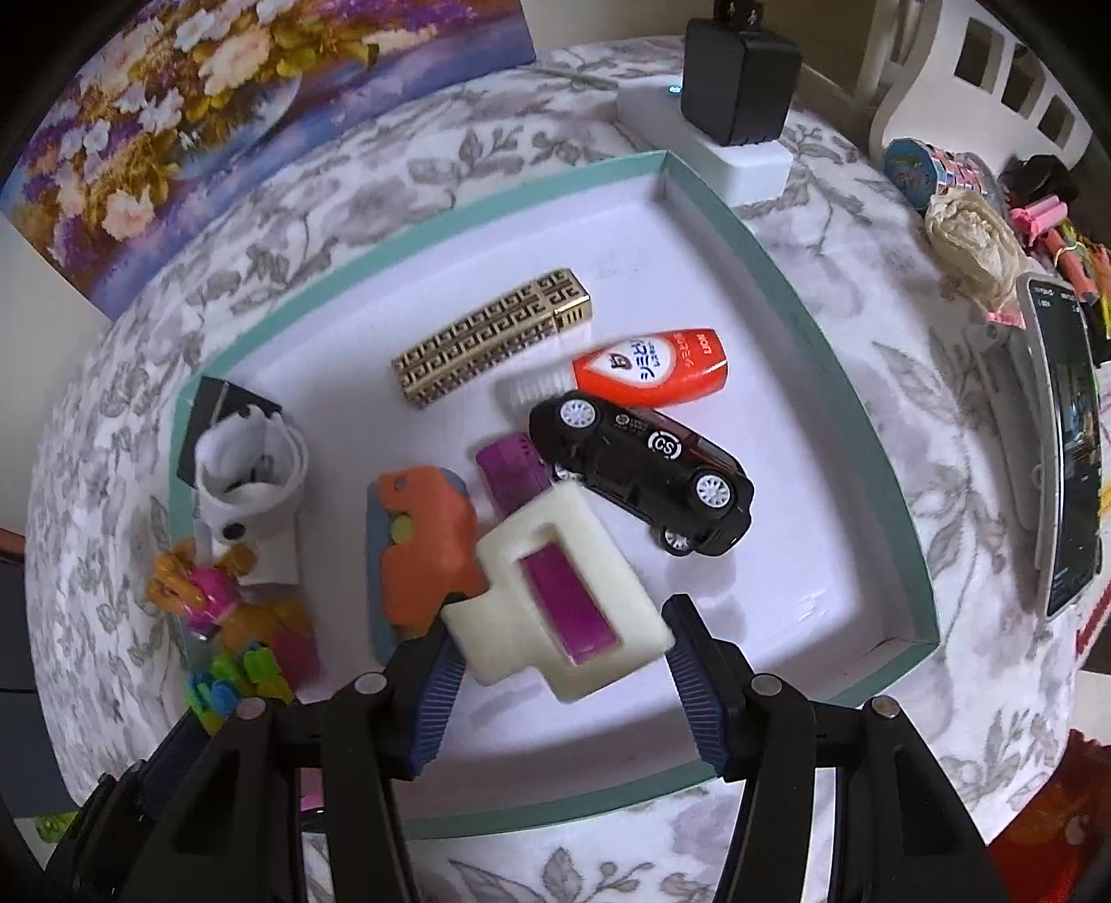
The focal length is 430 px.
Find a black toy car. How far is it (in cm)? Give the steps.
Pixel: (638, 459)
Opposite edges: (543, 402), (744, 532)
Size in the image = √((744 - 543)² + (532 - 402)²) = 239 px
Actual size ≈ 7.0 cm
Depth = focal length × actual size / size in the image = 430 × 7.0 / 239 = 12.6 cm
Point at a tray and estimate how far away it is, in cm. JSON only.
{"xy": [823, 594], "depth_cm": 13.0}
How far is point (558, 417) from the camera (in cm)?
11.9
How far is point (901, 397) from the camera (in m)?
0.140
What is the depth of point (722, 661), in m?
0.086
